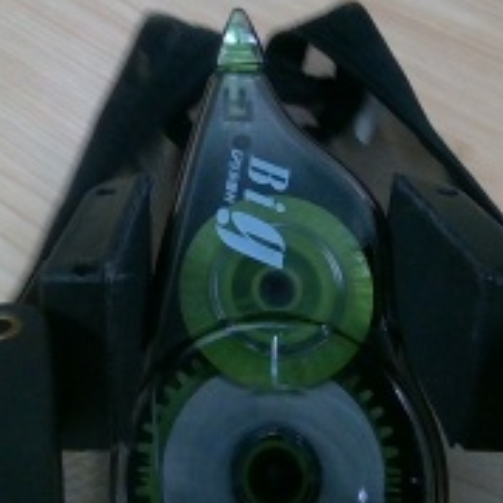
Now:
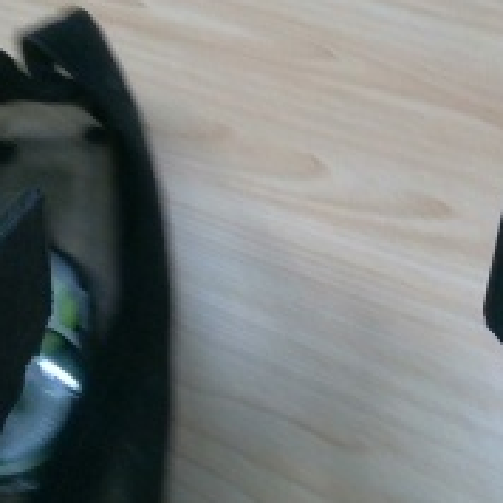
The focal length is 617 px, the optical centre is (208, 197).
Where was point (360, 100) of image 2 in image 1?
out of view
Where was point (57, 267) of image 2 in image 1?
hidden
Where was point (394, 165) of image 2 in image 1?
out of view
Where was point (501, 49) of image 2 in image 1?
out of view
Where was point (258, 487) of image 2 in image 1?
out of view
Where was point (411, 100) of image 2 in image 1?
out of view
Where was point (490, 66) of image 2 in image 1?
out of view
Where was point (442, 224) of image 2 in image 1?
out of view
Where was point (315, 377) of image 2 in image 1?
out of view
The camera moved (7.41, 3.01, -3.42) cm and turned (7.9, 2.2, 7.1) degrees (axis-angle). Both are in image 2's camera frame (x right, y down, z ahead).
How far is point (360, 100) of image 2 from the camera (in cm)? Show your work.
Same point in image 1: out of view, so can't triangulate
Depth ≈ 26.2 cm
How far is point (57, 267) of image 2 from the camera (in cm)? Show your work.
Same point in image 1: hidden, so can't triangulate
Depth ≈ 21.2 cm
